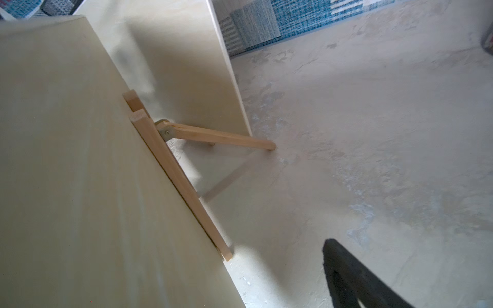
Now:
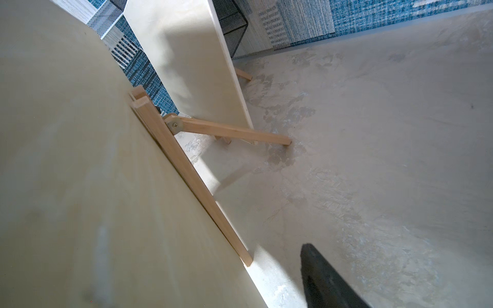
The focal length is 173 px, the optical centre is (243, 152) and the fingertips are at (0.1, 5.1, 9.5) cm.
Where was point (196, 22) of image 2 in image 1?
[189, 20]
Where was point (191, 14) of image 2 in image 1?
[183, 13]
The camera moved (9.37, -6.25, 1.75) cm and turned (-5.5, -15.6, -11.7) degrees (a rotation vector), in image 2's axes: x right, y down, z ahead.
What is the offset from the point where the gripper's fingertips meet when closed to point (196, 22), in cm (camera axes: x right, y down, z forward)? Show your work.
In image 1: (189, 20)
Lens distortion: small
Corrected for the turn = (189, 20) rotated by (5.5, 15.6, 11.7) degrees = (266, -8)
Disparity in x = 266 - 196 = 70 px
Pixels from centre = 266 - 243 = 23 px
Depth = (focal length * move right - pixels from centre * move ahead) / disparity = (173 * 9.37 - 23 * 1.75) / 70 = (1621.01 - 40.25) / 70 = 1580.76 / 70 = 22.6 cm
Right of the camera: about -6.2 cm
Down from the camera: about -15.9 cm
Offset = (right, down, depth) - fingertips = (-6.2, -15.9, 22.6) - (0.1, 5.1, 9.5) = (-6.3, -21.0, 13.1) cm
Between the fingers? no
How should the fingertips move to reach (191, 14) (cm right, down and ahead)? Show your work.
In image 1: (183, 13)
Lens distortion: small
Corrected for the turn = (183, 13) rotated by (5.5, 15.6, 11.7) degrees = (261, -16)
Disparity in x = 261 - 191 = 70 px
Pixels from centre = 261 - 243 = 18 px
Depth = (focal length * move right - pixels from centre * move ahead) / disparity = (173 * 9.37 - 18 * 1.75) / 70 = (1621.01 - 31.5) / 70 = 1589.51 / 70 = 22.7 cm
Right of the camera: about -6.9 cm
Down from the camera: about -16.9 cm
Offset = (right, down, depth) - fingertips = (-6.9, -16.9, 22.7) - (0.1, 5.1, 9.5) = (-7.0, -22.0, 13.2) cm
Between the fingers? no
